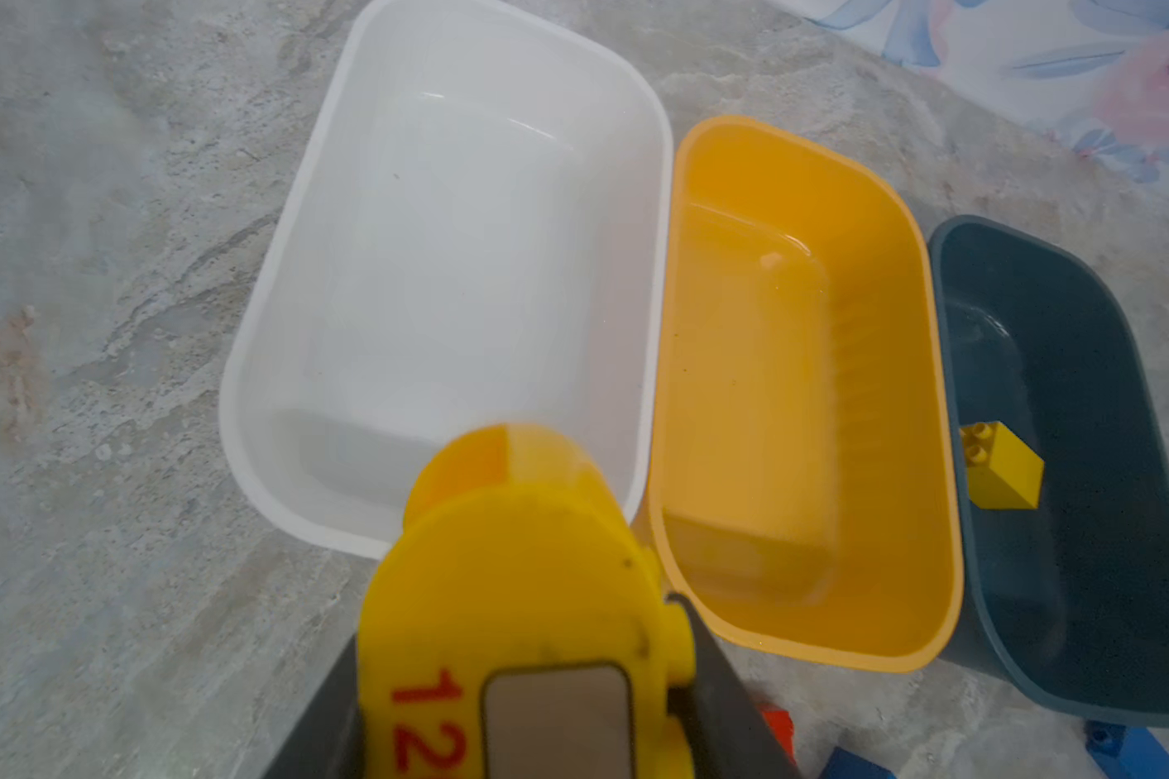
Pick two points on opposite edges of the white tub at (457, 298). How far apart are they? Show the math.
True size ≈ 16.5 cm
Edge pixels: (266, 259), (661, 291)
Size in pixels = sqrt((661 - 266)^2 + (291 - 259)^2) = 396 px
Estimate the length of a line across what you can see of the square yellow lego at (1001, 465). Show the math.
True size ≈ 5.0 cm
Edge pixels: (999, 423), (1005, 509)
Size in pixels = sqrt((1005 - 999)^2 + (509 - 423)^2) = 86 px
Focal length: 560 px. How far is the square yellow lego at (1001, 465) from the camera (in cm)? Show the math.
Depth = focal length * true size / size in pixels = 560 * 5.0 / 86 = 32.6 cm
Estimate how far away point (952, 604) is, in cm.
24.9
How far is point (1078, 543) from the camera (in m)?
0.345
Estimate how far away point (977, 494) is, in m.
0.346
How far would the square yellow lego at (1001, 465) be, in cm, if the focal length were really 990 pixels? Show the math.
Depth = focal length * true size / size in pixels = 990 * 5.0 / 86 = 57.6 cm
